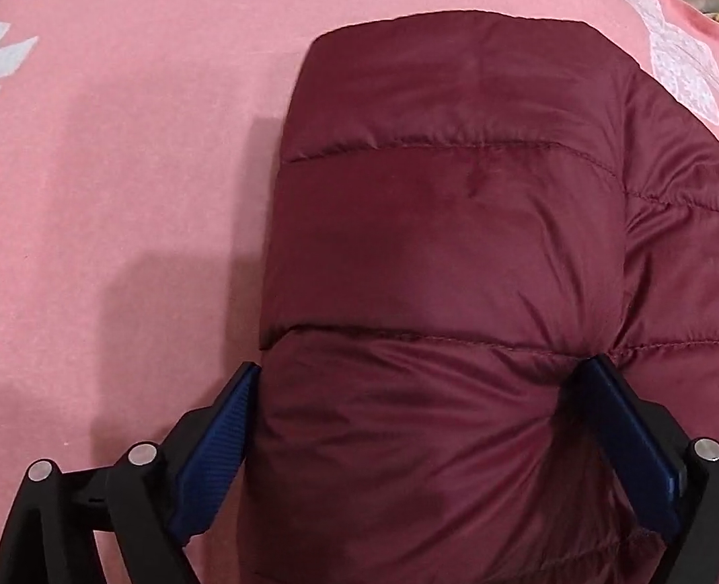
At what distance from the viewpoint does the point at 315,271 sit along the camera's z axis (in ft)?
0.356

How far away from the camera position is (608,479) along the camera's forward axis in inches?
3.65

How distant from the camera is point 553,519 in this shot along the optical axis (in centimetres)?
8.9

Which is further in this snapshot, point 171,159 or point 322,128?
point 171,159

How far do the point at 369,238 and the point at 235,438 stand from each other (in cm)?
6.2

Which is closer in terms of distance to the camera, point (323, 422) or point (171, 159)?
point (323, 422)

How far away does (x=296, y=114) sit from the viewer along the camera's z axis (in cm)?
13.2

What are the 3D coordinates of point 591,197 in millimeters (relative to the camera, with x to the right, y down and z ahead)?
(67, -27, 105)

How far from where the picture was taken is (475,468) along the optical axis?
89mm

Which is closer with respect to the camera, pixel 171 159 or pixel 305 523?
pixel 305 523

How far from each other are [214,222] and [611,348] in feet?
0.488

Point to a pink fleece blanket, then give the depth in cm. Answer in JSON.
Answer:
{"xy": [121, 152], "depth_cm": 15.9}

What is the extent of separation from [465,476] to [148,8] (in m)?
0.293

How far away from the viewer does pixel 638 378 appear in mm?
104

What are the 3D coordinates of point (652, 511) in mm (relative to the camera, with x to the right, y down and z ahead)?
(58, 48, 62)

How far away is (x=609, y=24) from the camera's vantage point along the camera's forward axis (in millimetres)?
276

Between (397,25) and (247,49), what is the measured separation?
106 mm

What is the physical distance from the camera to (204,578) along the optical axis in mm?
110
